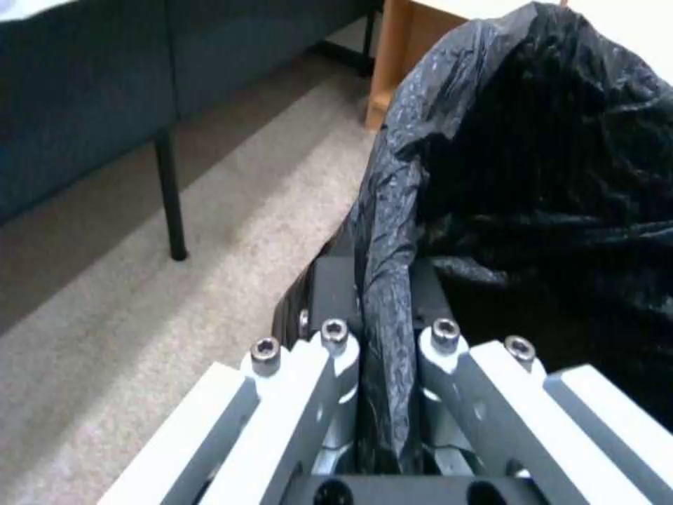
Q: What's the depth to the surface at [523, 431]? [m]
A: 0.064 m
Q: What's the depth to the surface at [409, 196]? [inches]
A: 4.4 in
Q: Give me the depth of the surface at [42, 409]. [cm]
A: 40.5 cm
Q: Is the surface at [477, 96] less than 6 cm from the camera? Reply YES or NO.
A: NO
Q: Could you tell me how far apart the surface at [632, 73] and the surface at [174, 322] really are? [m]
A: 0.534 m
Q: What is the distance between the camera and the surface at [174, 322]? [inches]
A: 20.0 in
